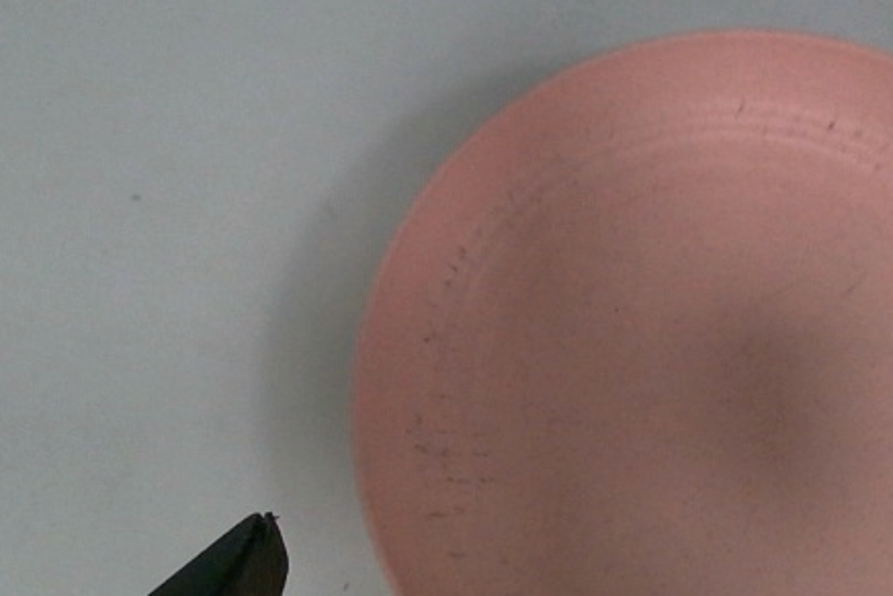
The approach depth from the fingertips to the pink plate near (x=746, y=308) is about 15 centimeters.
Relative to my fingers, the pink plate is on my right.
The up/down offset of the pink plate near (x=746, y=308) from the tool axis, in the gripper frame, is 5 centimeters down.
